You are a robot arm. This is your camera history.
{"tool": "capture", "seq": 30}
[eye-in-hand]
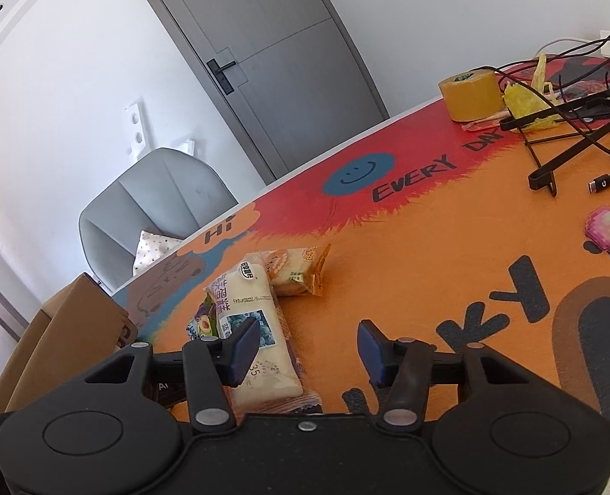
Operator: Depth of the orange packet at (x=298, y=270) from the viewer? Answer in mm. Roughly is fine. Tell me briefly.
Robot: Somewhere near 238 mm.
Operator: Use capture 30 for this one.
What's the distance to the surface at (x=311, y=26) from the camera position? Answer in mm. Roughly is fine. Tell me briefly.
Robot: I'd say 1489 mm.
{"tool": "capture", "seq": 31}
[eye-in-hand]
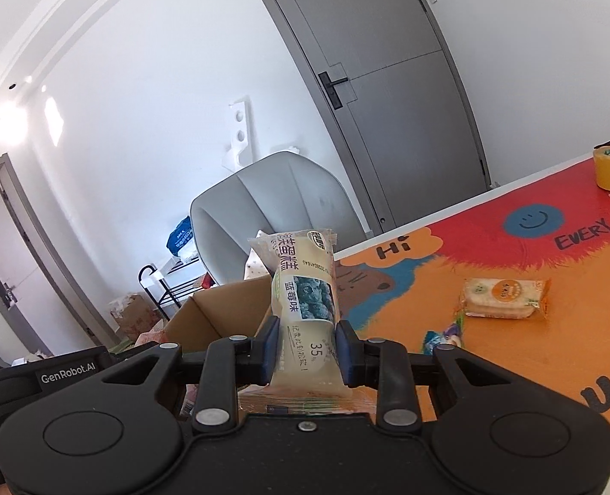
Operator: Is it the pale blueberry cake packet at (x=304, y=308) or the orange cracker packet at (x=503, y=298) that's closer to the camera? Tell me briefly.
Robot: The nearer one is the pale blueberry cake packet.
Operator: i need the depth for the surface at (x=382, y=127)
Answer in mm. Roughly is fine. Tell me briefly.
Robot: 1721 mm or so.
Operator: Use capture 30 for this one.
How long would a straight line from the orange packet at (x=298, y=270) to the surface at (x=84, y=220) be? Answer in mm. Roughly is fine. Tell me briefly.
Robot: roughly 837 mm
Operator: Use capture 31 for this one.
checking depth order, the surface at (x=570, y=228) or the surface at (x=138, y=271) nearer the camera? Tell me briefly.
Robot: I'd say the surface at (x=570, y=228).
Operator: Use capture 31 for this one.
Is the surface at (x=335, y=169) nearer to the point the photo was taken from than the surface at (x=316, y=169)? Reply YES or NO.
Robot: NO.
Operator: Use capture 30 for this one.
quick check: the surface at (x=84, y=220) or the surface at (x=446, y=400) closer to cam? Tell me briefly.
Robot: The surface at (x=446, y=400), by the look of it.
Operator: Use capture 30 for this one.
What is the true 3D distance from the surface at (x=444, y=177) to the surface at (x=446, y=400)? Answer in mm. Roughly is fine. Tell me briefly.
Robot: Estimated: 214 mm.
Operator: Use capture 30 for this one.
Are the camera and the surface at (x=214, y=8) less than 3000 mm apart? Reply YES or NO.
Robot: YES.
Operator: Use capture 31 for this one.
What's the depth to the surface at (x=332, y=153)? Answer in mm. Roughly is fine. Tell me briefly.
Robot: The camera is 1815 mm from the surface at (x=332, y=153).
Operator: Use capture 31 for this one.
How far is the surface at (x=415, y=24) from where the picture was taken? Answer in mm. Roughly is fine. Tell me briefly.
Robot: Looks like 1420 mm.
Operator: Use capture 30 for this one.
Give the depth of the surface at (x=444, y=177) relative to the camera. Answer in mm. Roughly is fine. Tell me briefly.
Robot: The depth is 274 mm.
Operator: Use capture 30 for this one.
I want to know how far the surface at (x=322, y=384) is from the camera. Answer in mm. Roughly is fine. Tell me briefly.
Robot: Its depth is about 177 mm.
